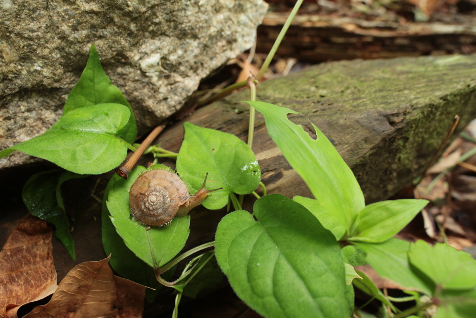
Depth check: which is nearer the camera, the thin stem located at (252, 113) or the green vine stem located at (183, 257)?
the green vine stem

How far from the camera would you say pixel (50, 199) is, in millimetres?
144 millimetres

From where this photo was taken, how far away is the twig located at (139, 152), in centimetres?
14.9 centimetres

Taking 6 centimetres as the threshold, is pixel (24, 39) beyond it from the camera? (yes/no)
yes

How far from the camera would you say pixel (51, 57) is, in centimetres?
14.2 centimetres

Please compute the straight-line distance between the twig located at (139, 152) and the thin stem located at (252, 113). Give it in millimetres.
51 millimetres

